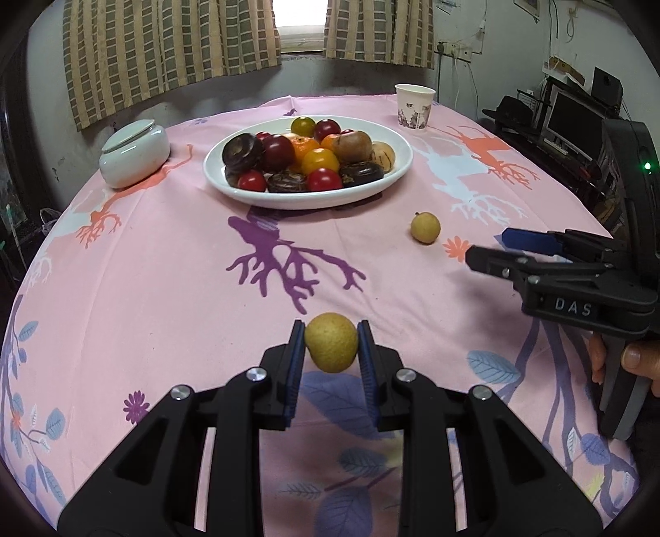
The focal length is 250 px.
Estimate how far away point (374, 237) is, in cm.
21.5
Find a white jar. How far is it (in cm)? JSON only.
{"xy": [138, 148], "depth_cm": 27.8}
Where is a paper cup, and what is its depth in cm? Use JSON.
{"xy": [413, 99], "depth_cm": 34.3}
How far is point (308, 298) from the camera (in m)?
0.174
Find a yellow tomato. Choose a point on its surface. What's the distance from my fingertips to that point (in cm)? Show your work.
Where the fingertips would meet: at (329, 328), depth ~ 13.1 cm
Yellow tomato: at (317, 159), depth ~ 22.9 cm
Forward = object depth - fingertip depth = 22.9 - 13.1 = 9.8 cm
Right of the fingertips ~ -1.2 cm
Down from the fingertips ~ -13.3 cm
Distance = sqrt(forward**2 + right**2 + down**2) = sqrt(9.8**2 + (-1.2)**2 + (-13.3)**2) = 16.6 cm
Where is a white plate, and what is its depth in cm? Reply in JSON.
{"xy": [299, 202], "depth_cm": 20.6}
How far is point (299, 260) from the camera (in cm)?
18.6
